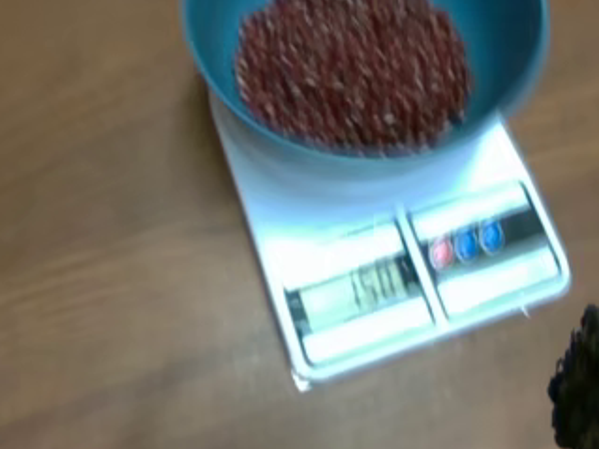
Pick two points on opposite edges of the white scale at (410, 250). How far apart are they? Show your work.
Actual size: about 15.4 cm
Edges: (254, 244), (521, 159)
Apparent size = sqrt((521 - 254)^2 + (244 - 159)^2) = 280 px
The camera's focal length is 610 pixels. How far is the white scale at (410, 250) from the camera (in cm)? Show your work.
Depth = focal length * actual size / apparent size = 610 * 15.4 / 280 = 33.5 cm
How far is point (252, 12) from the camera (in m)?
0.339
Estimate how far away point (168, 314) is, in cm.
31.8
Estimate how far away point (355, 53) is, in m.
0.323
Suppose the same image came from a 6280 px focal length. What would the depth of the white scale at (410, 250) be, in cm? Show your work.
Depth = focal length * actual size / apparent size = 6280 * 15.4 / 280 = 345.4 cm
